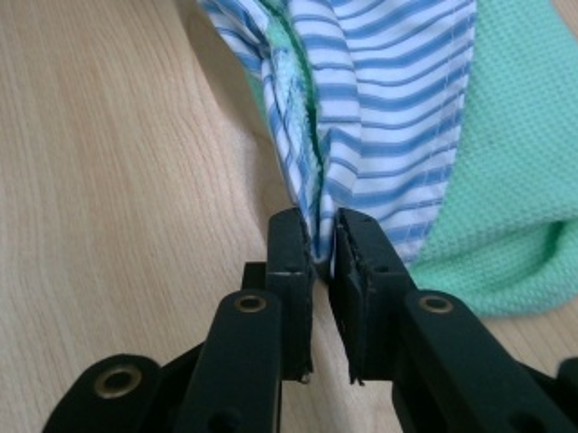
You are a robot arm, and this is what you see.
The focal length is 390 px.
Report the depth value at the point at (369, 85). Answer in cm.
About 12 cm.
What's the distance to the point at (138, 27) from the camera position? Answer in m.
Around 0.15 m.
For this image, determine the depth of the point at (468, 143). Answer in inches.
Around 5 in.
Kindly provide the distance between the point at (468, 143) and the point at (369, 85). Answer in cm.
5 cm
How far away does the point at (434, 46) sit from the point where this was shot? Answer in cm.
Somewhere near 12 cm.
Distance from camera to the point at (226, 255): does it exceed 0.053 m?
Yes.
